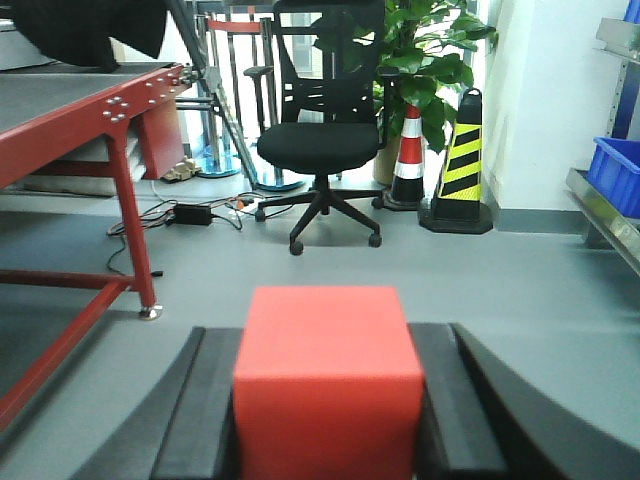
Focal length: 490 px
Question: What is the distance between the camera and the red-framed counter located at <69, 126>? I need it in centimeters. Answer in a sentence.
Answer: The distance between the lens and the red-framed counter located at <69, 126> is 126.6 centimeters.

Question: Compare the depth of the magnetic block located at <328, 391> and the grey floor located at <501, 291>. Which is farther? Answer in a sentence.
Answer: From the camera's viewpoint, the farther of the magnetic block located at <328, 391> and the grey floor located at <501, 291> is the grey floor.

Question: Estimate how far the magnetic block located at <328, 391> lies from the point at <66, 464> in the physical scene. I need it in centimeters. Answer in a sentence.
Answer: The distance separating the point at <66, 464> and the magnetic block located at <328, 391> is roughly 137.3 centimeters.

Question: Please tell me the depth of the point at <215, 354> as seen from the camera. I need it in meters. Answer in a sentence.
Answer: The estimated depth of the point at <215, 354> from the camera is 0.102 meters.

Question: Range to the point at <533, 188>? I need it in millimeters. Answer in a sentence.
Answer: The distance from the camera to the point at <533, 188> is 2183 millimeters.

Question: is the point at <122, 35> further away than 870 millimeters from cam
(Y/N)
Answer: Y

